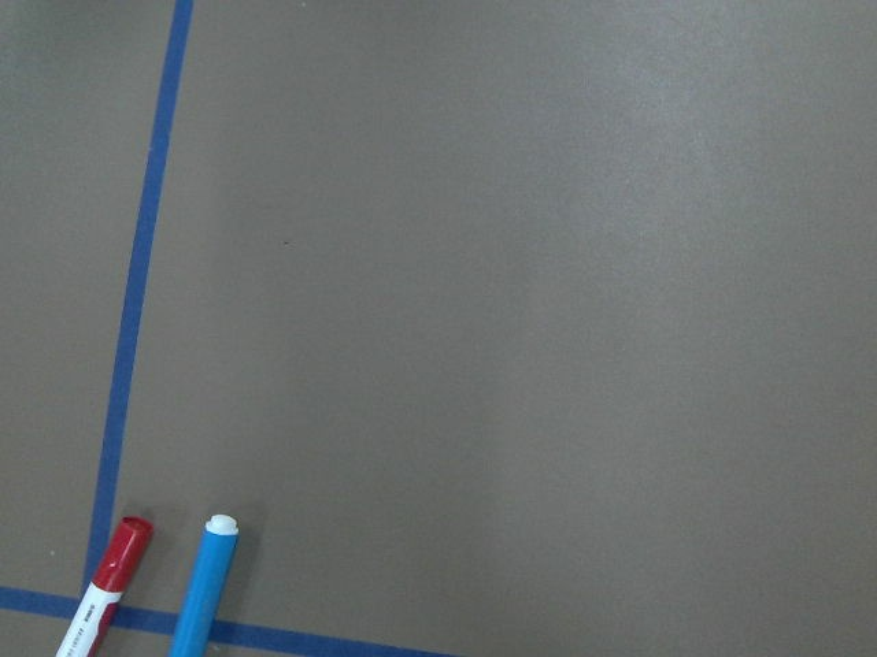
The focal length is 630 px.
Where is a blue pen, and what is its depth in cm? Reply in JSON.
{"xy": [221, 530], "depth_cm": 28.7}
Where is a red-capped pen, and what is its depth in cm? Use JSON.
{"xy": [129, 541], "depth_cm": 29.0}
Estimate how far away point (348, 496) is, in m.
0.296
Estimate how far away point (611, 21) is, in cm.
31.4
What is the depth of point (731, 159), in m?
0.300
